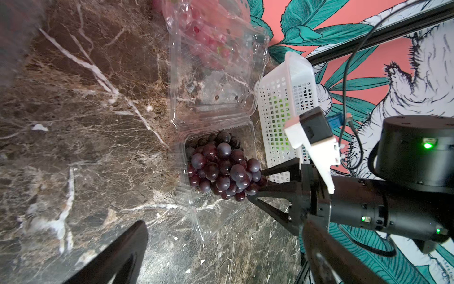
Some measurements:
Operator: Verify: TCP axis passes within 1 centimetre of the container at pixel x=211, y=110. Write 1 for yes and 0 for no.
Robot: 0
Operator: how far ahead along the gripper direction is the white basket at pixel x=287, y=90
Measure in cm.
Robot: 28.6 centimetres
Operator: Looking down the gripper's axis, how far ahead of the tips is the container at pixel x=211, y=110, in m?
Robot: 0.228 metres
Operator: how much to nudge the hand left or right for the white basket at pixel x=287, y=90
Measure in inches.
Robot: right: 5.5 inches
